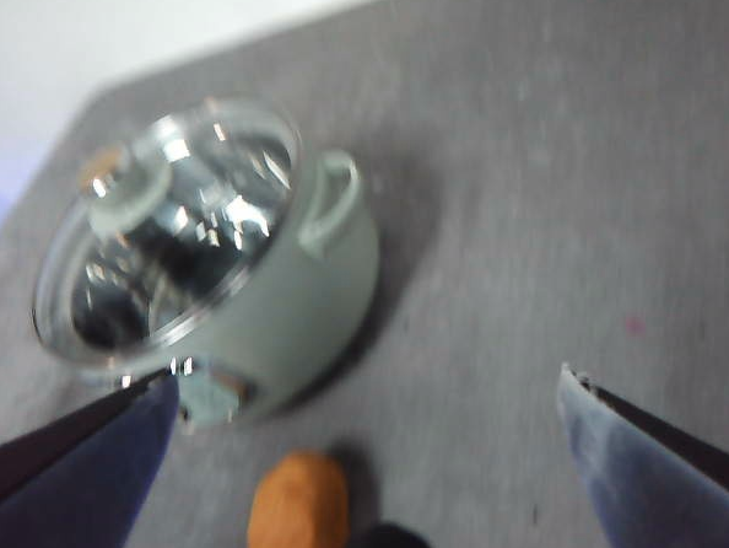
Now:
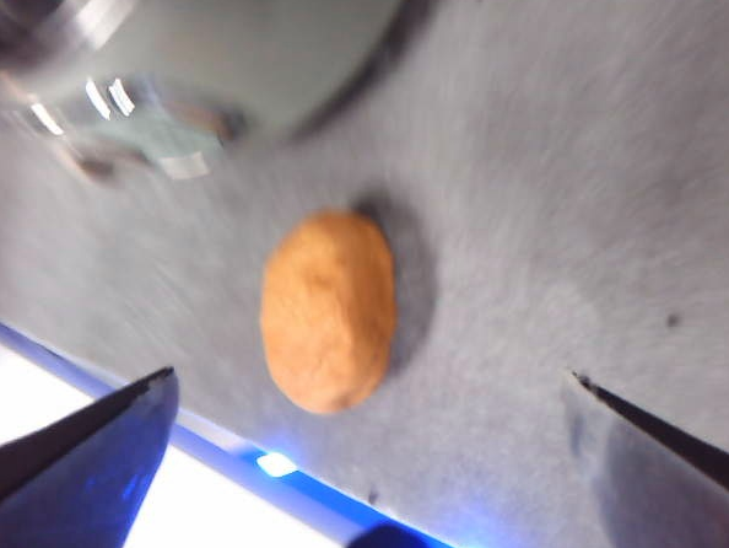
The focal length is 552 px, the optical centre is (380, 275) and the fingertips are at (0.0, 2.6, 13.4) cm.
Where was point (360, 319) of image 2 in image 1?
[321, 521]
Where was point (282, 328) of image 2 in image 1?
[264, 531]
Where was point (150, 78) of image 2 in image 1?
[208, 358]
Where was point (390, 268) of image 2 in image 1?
[347, 495]
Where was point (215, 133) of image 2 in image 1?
[238, 396]
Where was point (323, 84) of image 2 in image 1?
[306, 372]
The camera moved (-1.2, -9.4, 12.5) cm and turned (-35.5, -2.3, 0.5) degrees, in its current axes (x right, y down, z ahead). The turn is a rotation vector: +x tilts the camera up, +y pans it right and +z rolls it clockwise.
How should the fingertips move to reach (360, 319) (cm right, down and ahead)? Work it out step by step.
Same point in image 1: (321, 521)
Lens distortion: small
With the camera's turn undone = (321, 521) rotated by (35.5, 2.3, -0.5) degrees = (348, 163)
Parallax in y = 163 - 319 = -156 px
Pixels from centre = 163 - 275 = -112 px
Depth = (focal length · move down - pixels from centre · move ahead) / parallax = (552 · (-9.4) - (-112) · 12.5) / (-156) = (-5188.8 - (-1400)) / (-156) = -3788.8 / (-156) = 24.3 cm
Right of the camera = (x - centre x) · depth / focal length = (360 - 380) · 24.3 / 552 = -0.9 cm
Down from the camera = (y - centre y) · depth / focal length = (319 - 275) · 24.3 / 552 = 1.9 cm
From the fingertips = (right, down, depth) - fingertips = (-0.9, 1.9, 24.3) - (0.0, 2.6, 13.4) = (-0.9, -0.7, 10.9) cm
Would closing now pinch that exact spot? no
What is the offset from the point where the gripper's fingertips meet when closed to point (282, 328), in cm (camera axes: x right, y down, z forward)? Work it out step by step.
Same point in image 1: (264, 531)
Lens distortion: small
With the camera's turn undone = (264, 531) rotated by (35.5, 2.3, -0.5) degrees = (296, 172)
Parallax in y = 172 - 328 = -156 px
Pixels from centre = 172 - 275 = -103 px
Depth = (focal length · move down - pixels from centre · move ahead) / parallax = (552 · (-9.4) - (-103) · 12.5) / (-156) = (-5188.8 - (-1287.5)) / (-156) = -3901.3 / (-156) = 25.0 cm
Right of the camera = (x - centre x) · depth / focal length = (282 - 380) · 25.0 / 552 = -4.4 cm
Down from the camera = (y - centre y) · depth / focal length = (328 - 275) · 25.0 / 552 = 2.4 cm
From the fingertips = (right, down, depth) - fingertips = (-4.4, 2.4, 25.0) - (0.0, 2.6, 13.4) = (-4.4, -0.2, 11.6) cm
Would closing now pinch that exact spot? no
